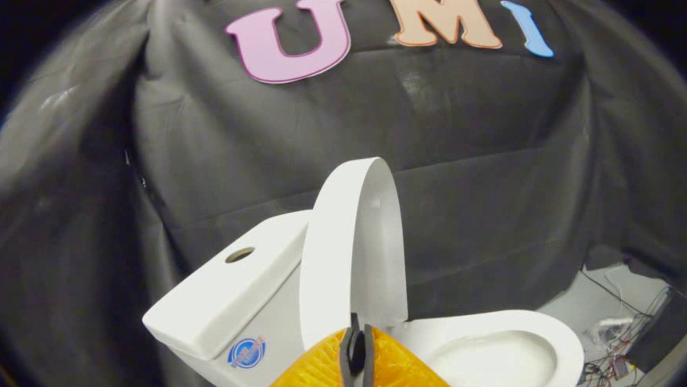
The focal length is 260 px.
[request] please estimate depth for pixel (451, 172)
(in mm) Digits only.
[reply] 640
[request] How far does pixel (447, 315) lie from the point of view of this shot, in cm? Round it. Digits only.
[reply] 73
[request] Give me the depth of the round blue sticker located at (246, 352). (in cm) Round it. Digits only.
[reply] 20
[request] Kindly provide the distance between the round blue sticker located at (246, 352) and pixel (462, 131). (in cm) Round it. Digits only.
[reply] 70
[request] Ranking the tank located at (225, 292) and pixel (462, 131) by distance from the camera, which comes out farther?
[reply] pixel (462, 131)
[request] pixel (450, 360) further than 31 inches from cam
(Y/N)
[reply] N.
